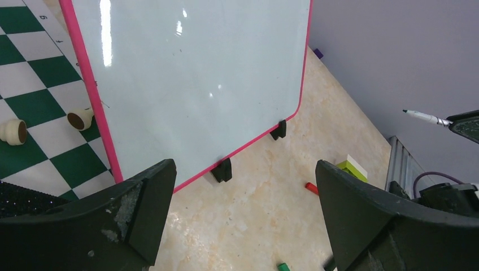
Tell me how far the end effector's fingertips are from the white marker.
11.5 inches
